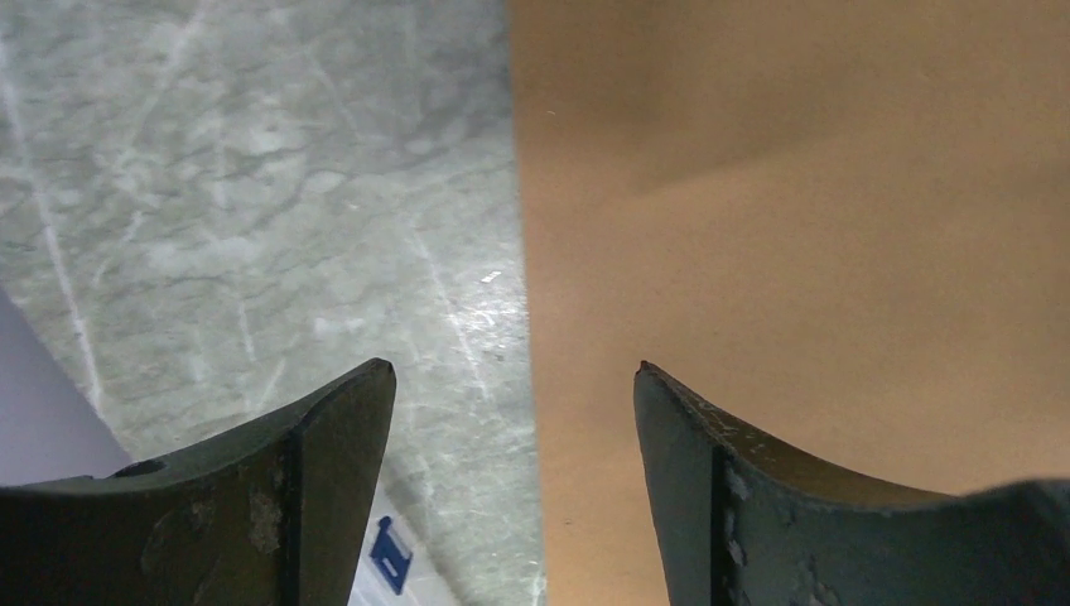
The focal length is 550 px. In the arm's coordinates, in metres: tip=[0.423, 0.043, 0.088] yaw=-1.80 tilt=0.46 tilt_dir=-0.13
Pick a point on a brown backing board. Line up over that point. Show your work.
Brown backing board: pixel (793, 157)
Where the gripper would land: (528, 272)
Gap right in the image ≈ 0.095 m
Gap up in the image ≈ 0.048 m
Image right, in the arm's axes = (cos(yaw), sin(yaw)) = (cos(-1.80), sin(-1.80)) = (-0.227, -0.974)
Image up, in the arm's axes = (-sin(yaw), cos(yaw)) = (0.974, -0.227)
Move = gap right · image right + gap up · image up = 0.095 · (-0.227, -0.974) + 0.048 · (0.974, -0.227) = (0.025, -0.103) m
New position = tip + move = (0.423, 0.043) + (0.025, -0.103) = (0.448, -0.060) m
Distance to move = √(0.025² + (-0.103)²) = 0.106 m
Already lined up (within 0.02 m)? 0.106 ≥ 0.02, so no
